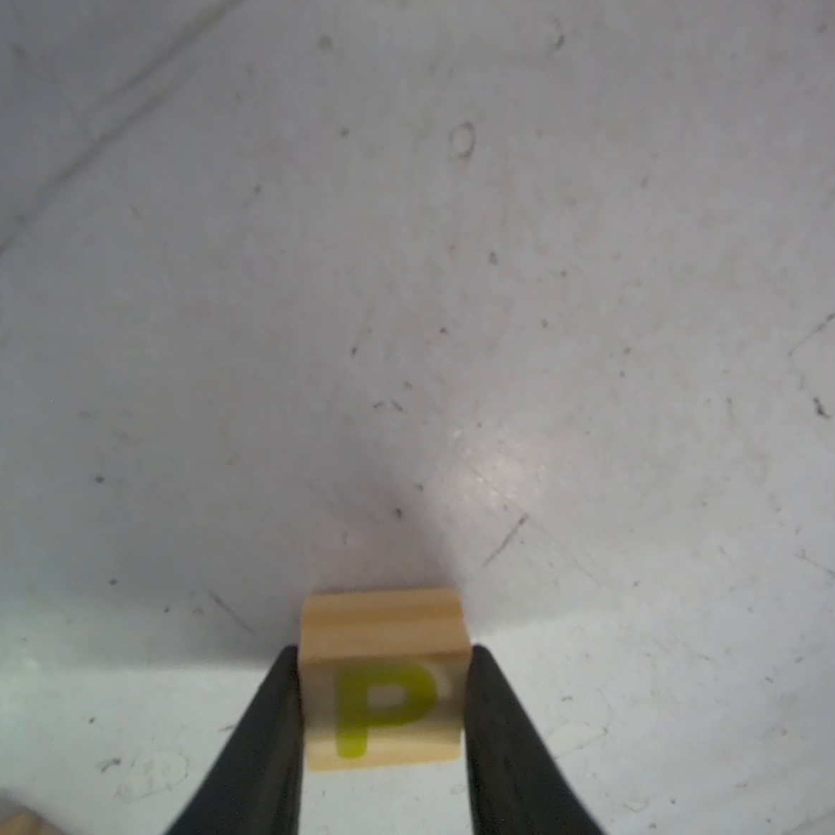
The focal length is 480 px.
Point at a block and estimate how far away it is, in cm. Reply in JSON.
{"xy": [384, 652], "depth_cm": 8.3}
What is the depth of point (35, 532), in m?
0.08
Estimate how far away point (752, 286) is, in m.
0.08
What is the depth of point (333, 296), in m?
0.07
